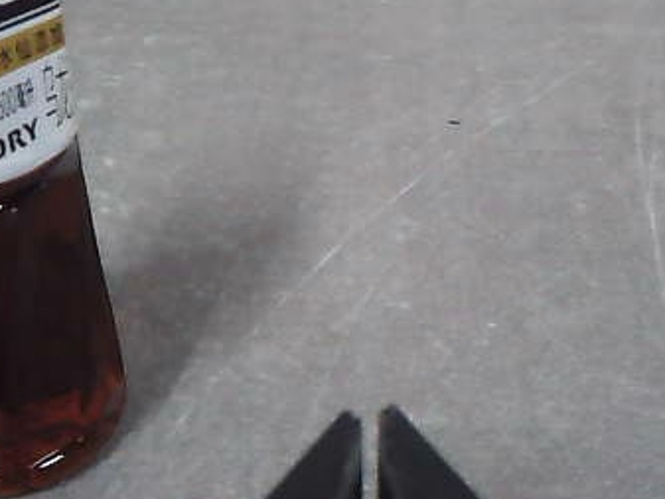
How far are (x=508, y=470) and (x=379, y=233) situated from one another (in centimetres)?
12.7

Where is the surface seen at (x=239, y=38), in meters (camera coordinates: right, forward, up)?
(-0.055, 0.524, 0.125)

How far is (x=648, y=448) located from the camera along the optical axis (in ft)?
0.89

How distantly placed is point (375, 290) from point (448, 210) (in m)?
0.07

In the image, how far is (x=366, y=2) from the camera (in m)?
0.58

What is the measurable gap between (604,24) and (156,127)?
30.0 cm

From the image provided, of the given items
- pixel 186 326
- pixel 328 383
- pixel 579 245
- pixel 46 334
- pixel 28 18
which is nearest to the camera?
pixel 28 18

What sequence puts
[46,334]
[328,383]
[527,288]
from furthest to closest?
[527,288] → [328,383] → [46,334]

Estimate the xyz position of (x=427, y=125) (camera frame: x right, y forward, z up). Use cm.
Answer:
(4.7, 44.0, 6.2)

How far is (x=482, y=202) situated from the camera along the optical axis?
15.11 inches

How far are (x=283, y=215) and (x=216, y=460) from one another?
0.434 ft

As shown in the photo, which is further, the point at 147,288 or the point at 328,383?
the point at 147,288

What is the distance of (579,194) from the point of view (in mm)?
390

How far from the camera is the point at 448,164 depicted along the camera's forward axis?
409mm

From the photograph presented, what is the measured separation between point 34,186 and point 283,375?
0.12 m

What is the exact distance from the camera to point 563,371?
0.977 ft

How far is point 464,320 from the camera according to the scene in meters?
0.32

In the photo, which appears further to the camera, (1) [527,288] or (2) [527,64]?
(2) [527,64]

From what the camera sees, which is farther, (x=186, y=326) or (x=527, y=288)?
(x=527, y=288)

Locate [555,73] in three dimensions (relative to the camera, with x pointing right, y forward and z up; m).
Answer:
(0.126, 0.496, 0.099)

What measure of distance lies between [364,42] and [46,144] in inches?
13.52

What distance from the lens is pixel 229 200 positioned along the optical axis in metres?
0.38

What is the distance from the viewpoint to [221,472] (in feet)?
0.86
